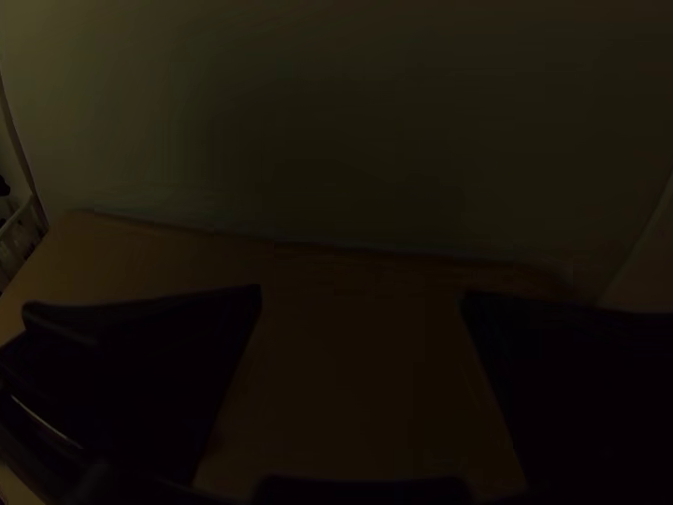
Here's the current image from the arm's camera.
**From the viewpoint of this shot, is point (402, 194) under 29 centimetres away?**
No.

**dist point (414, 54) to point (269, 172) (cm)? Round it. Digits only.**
30

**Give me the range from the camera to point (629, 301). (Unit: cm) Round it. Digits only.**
52

